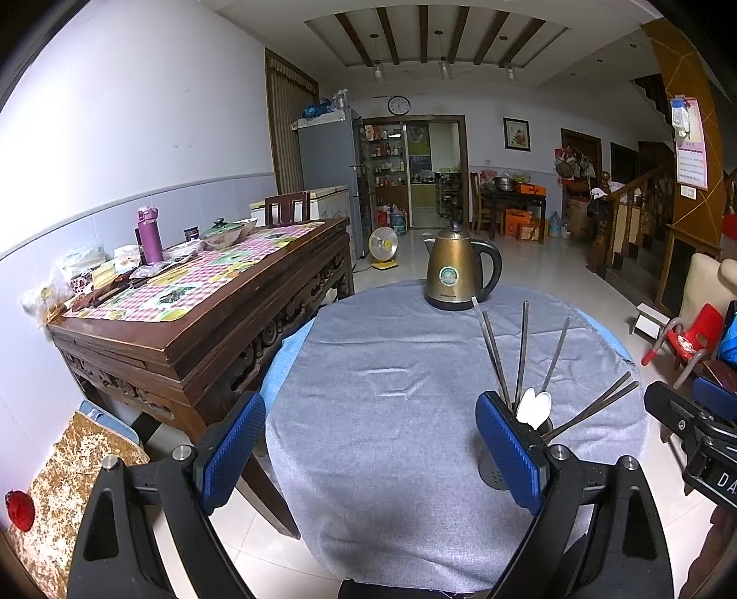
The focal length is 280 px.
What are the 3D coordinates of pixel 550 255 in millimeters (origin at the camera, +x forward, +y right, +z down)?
(3061, 2368, -783)

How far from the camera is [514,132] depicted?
354.4 cm

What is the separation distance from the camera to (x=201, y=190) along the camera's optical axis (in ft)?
4.77

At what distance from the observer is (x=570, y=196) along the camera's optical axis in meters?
3.78

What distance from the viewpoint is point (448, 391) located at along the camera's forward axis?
48.1 cm

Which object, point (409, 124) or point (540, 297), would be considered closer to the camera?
point (540, 297)

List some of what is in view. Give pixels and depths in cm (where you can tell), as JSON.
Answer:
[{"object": "chopsticks", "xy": [522, 355]}, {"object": "holder", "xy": [493, 469]}, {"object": "dark wooden sideboard", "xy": [198, 317], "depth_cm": 37.8}, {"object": "cloth", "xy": [368, 368], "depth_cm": 56.4}]

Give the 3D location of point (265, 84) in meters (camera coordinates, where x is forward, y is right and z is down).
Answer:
(1.894, -0.989, -2.230)

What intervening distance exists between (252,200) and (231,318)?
197.8 cm

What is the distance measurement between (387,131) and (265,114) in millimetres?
2721

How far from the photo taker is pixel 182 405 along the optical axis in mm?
370

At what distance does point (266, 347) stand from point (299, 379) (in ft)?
0.41

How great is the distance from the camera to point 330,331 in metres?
0.70

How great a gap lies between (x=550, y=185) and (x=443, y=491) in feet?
17.36

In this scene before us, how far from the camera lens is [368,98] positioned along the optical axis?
3.69m

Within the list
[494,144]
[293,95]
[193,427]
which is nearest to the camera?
[193,427]

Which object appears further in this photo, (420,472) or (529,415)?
(420,472)

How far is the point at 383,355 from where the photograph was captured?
59.5cm
